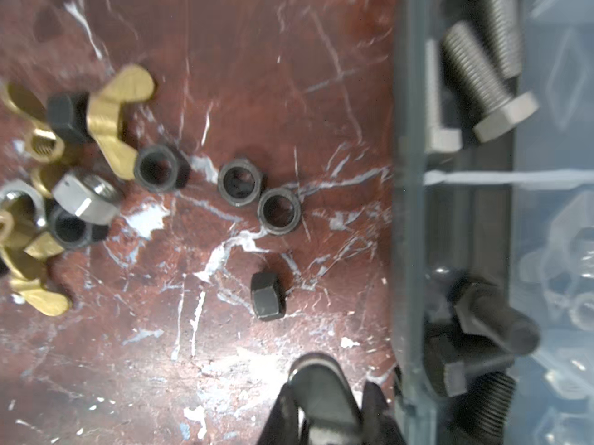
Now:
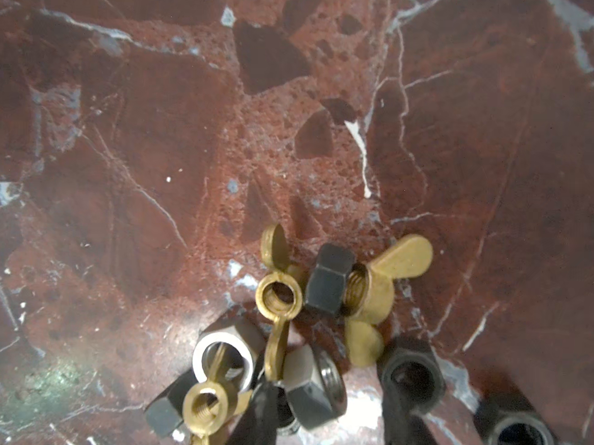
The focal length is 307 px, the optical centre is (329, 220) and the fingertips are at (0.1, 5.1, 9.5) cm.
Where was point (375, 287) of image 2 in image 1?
[100, 106]
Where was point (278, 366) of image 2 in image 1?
[47, 184]
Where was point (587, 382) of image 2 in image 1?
[286, 136]
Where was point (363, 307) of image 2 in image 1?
[93, 119]
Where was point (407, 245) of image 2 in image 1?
[125, 74]
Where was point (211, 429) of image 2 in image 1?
[4, 241]
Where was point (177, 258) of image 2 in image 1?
out of view
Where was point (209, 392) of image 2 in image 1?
out of view
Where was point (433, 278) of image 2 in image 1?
[164, 100]
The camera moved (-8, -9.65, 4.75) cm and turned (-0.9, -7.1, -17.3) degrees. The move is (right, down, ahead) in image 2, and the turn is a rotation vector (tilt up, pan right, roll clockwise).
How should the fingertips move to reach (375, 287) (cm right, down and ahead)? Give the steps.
Same point in image 1: (100, 106)
Lens distortion: small
Without the rotation = (100, 106) rotated by (0.9, 7.1, 17.3) degrees = (193, 55)
Parallax in y = 55 - 287 = -232 px
Pixels from centre = 55 - 220 = -165 px
Depth = (focal length * move down - pixels from centre * move ahead) / parallax = (307 * (-9.65) - (-165) * 4.75) / (-232) = (-2962.55 - (-783.75)) / (-232) = -2178.8 / (-232) = 9.4 cm
Right of the camera ≈ 1.4 cm
Down from the camera ≈ 1.9 cm
From the fingertips = (right, down, depth) - fingertips = (1.4, 1.9, 9.4) - (0.1, 5.1, 9.5) = (1.3, -3.2, -0.1) cm
Would the fingertips close on that exact spot? no
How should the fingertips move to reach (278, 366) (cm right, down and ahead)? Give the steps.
Same point in image 1: (47, 184)
Lens distortion: small
Without the rotation = (47, 184) rotated by (0.9, 7.1, 17.3) degrees = (130, 113)
Parallax in y = 113 - 366 = -253 px
Pixels from centre = 113 - 220 = -107 px
Depth = (focal length * move down - pixels from centre * move ahead) / parallax = (307 * (-9.65) - (-107) * 4.75) / (-253) = (-2962.55 - (-508.25)) / (-253) = -2454.3 / (-253) = 9.7 cm
Right of the camera ≈ -1.6 cm
Down from the camera ≈ 4.3 cm
From the fingertips = (right, down, depth) - fingertips = (-1.6, 4.3, 9.7) - (0.1, 5.1, 9.5) = (-1.7, -0.8, 0.2) cm
Would the fingertips close on that exact spot? yes
